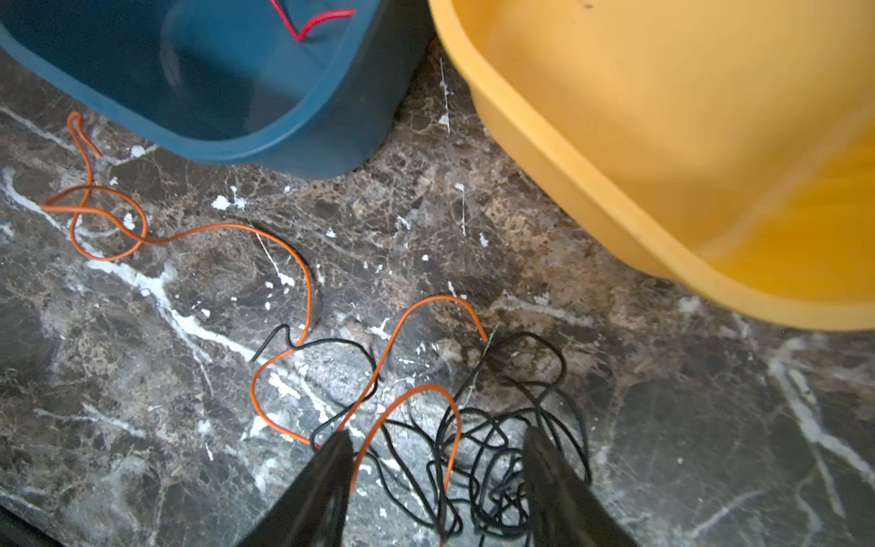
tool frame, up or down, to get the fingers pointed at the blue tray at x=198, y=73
Up
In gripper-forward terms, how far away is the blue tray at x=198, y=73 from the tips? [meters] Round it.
0.13 m
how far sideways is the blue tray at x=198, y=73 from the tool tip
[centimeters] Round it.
Left by 13 cm
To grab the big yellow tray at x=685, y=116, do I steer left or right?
Right
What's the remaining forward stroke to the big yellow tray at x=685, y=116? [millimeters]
80 mm
